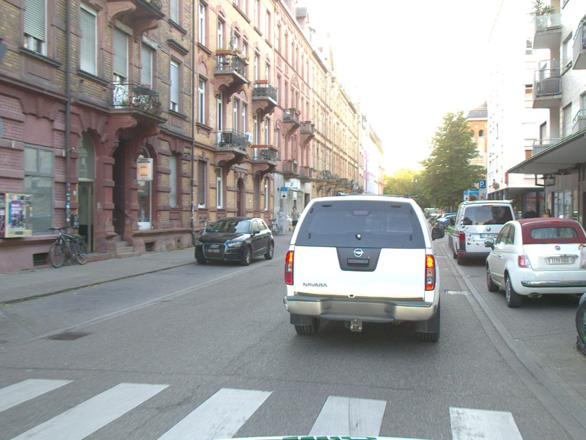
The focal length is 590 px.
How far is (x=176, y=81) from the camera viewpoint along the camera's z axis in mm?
24845

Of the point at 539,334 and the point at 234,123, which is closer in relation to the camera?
the point at 539,334

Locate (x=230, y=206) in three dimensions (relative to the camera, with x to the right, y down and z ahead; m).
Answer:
(-3.29, -0.69, 31.19)

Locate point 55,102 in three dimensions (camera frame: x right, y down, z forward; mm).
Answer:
(-6533, -3080, 16312)

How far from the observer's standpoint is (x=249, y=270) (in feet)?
53.9

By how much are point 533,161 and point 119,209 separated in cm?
1755

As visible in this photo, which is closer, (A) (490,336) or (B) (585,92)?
(A) (490,336)

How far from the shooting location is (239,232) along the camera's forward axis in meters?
18.5

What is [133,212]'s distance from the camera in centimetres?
2056

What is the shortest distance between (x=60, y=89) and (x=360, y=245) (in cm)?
1285

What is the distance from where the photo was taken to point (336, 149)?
2725 inches

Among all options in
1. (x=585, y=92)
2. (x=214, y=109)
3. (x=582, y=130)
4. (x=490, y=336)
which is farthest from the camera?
(x=214, y=109)

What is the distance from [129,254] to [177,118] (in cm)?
704

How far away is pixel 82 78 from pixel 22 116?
9.33ft

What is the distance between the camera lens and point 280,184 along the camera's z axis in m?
40.7

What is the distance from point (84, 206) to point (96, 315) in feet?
34.3

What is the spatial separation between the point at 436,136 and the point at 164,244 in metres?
50.0

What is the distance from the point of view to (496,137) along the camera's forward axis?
52.5 metres

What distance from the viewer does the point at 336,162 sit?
2720 inches

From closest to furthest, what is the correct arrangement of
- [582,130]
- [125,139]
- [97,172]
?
[582,130] < [97,172] < [125,139]

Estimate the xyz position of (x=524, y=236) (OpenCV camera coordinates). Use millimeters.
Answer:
(4091, 280, 10422)

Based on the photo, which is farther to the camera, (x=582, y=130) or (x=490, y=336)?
(x=582, y=130)

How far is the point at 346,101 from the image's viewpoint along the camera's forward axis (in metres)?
78.4
